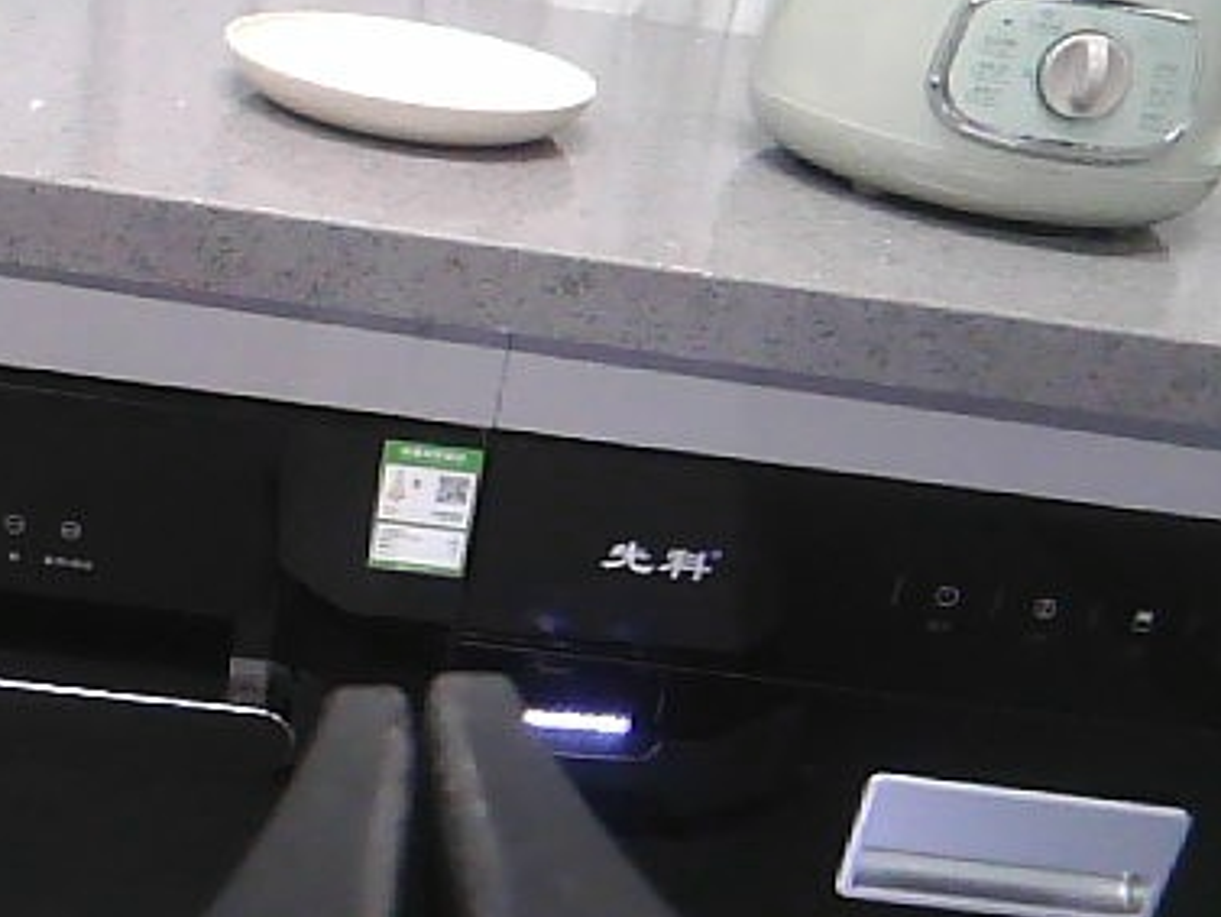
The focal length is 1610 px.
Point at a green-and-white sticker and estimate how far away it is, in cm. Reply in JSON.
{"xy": [425, 477], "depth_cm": 71.4}
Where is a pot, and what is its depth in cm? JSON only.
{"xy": [973, 72], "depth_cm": 74.4}
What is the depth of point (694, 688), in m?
0.760
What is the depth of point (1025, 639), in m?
0.751
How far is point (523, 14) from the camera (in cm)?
118.4
